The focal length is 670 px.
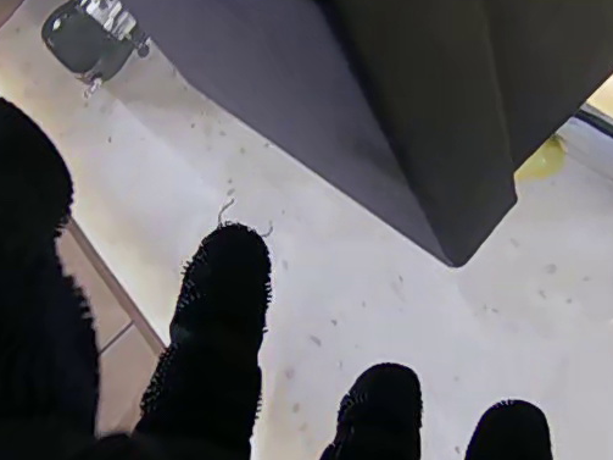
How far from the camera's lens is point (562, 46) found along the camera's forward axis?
183 millimetres

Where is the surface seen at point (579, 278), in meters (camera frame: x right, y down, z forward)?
(0.174, 0.031, 0.431)

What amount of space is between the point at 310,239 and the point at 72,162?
0.270m

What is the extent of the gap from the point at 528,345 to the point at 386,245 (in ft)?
0.382

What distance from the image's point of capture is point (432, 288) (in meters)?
0.450

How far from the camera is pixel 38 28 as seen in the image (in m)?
0.728

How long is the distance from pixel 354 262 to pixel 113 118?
0.305m

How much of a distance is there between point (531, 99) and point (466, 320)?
266 mm

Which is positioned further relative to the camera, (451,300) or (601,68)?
(451,300)

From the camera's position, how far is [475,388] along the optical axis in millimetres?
412

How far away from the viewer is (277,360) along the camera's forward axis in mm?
455

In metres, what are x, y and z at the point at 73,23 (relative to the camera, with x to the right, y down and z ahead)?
(-0.252, -0.223, 0.710)

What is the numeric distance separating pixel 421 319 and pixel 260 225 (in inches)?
5.84

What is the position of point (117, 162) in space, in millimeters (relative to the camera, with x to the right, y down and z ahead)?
(-174, -62, 608)

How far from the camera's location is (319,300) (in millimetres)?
469

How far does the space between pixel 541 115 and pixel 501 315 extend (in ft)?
0.831

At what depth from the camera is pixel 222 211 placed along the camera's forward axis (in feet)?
1.754

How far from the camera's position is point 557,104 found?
204 mm

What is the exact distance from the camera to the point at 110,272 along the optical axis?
539 millimetres
